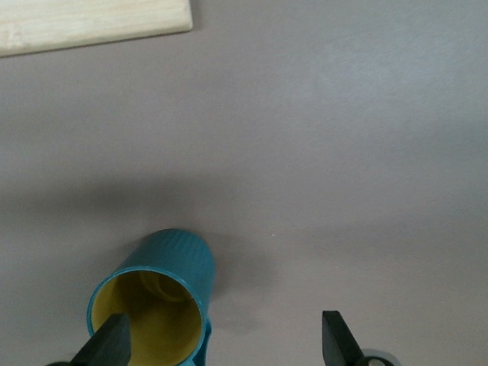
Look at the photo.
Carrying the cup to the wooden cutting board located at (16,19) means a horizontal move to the left in the frame.
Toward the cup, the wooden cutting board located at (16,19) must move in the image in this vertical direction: down.
